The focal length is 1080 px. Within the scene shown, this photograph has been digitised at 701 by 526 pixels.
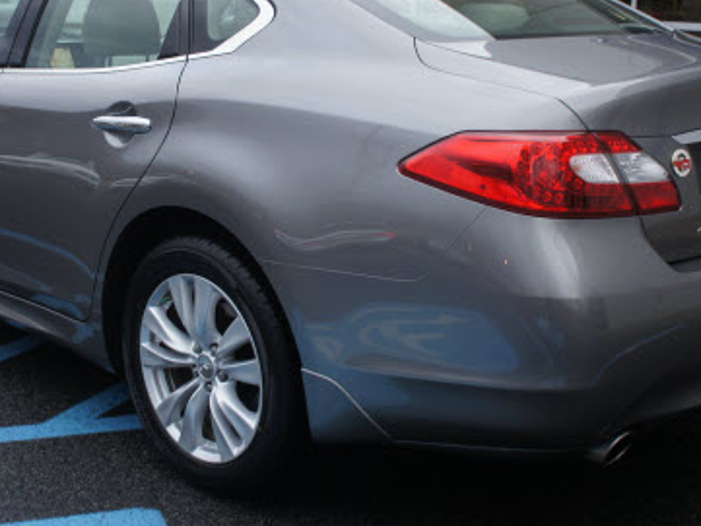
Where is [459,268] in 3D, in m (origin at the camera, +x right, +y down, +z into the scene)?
(0.23, 0.01, 2.33)

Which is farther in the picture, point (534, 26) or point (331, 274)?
point (534, 26)

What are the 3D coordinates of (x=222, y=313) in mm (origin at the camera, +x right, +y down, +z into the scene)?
(-345, 135, 2890)

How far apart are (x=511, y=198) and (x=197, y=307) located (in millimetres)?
1001

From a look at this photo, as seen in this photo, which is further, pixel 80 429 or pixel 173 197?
pixel 80 429

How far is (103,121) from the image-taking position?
307cm

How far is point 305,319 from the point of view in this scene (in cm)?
259

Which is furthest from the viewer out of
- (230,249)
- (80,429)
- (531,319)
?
(80,429)

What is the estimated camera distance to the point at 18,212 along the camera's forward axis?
11.1 ft

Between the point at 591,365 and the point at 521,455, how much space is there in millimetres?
300

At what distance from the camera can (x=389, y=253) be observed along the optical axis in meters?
2.42

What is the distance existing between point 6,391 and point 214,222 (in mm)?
1450

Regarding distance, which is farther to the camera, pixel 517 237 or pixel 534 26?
pixel 534 26

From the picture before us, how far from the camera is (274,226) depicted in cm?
260

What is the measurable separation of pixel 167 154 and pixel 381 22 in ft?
2.21

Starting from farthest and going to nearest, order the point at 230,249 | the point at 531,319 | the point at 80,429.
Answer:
1. the point at 80,429
2. the point at 230,249
3. the point at 531,319

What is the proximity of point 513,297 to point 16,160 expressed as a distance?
1810mm

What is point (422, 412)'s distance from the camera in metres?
2.48

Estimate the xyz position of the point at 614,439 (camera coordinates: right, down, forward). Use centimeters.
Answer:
(59, 39, 246)

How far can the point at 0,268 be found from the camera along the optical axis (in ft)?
11.6

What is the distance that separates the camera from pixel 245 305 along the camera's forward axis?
2.73m

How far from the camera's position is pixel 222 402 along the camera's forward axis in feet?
9.49

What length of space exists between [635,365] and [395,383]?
0.53 m
